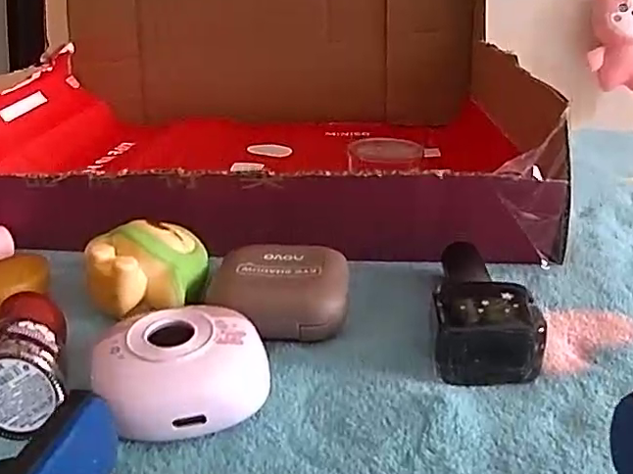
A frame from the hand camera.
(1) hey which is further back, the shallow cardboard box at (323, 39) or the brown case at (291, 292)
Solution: The shallow cardboard box is deeper.
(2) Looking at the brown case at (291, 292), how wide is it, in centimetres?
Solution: roughly 4.7 cm
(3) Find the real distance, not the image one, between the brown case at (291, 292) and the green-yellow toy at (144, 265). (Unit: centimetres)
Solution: It's about 5.1 cm.
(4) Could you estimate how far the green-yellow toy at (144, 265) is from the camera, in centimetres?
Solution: The green-yellow toy at (144, 265) sits about 19.4 cm away.
